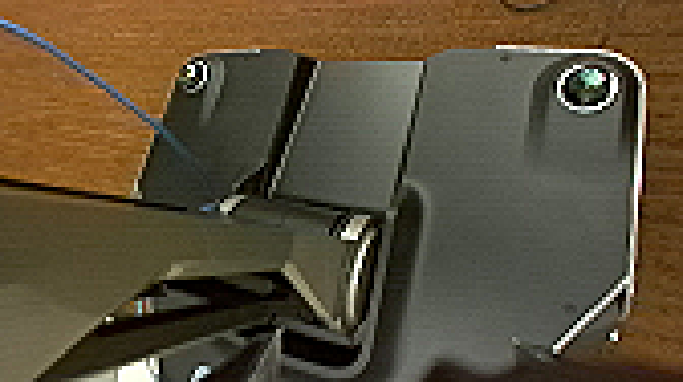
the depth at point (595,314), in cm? The camera is 34.6 cm from point (595,314).
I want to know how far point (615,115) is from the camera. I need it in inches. I'd estimate 15.0 in.
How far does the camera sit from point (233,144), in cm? 53.4 cm or so.
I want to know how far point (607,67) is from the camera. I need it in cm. Roughly 39.0 cm from the viewpoint.
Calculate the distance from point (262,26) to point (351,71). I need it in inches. Just about 18.8 in.
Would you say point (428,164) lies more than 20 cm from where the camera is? yes
